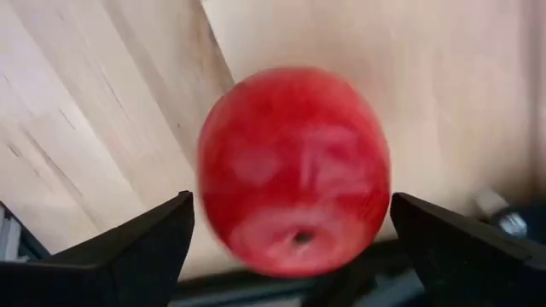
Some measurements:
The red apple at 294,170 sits 1.6 inches from the gripper's fingertips.
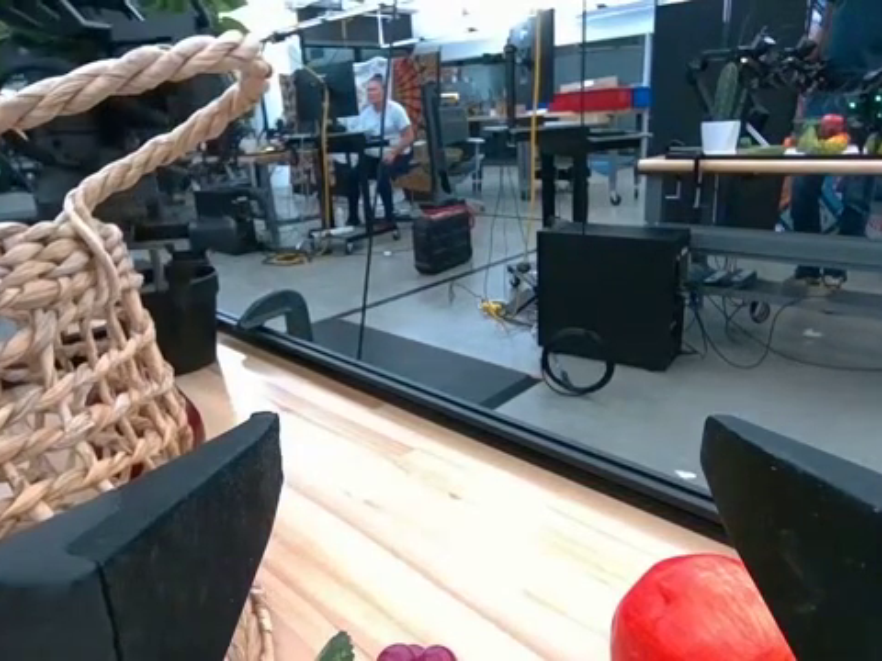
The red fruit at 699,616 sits 6.5 inches from the gripper's fingertips.
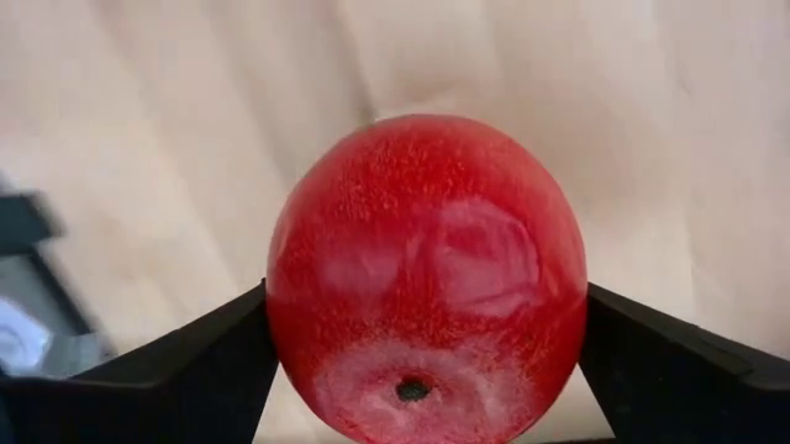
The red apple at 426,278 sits 1.5 inches from the gripper's fingertips.
